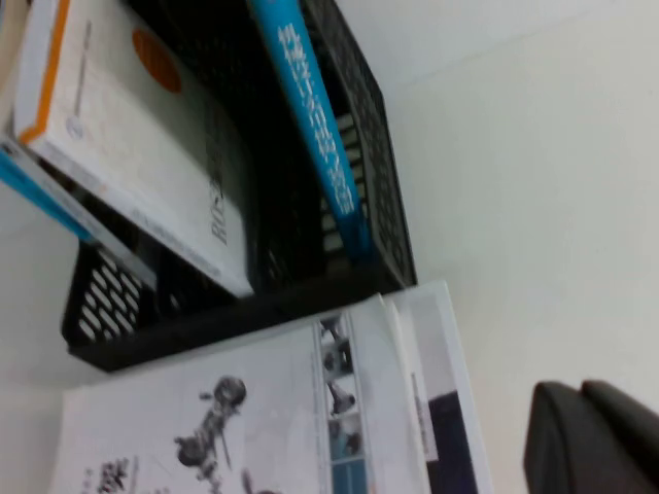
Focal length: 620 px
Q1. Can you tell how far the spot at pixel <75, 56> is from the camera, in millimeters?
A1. 354 millimeters

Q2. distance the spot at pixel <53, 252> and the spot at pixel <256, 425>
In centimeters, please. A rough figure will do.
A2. 39 centimeters

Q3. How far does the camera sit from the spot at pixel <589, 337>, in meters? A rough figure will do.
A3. 0.41 meters

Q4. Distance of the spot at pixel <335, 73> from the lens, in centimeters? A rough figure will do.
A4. 45 centimeters

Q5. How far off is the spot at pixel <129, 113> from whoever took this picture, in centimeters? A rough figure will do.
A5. 38 centimeters

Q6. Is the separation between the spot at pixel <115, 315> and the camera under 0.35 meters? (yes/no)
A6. no

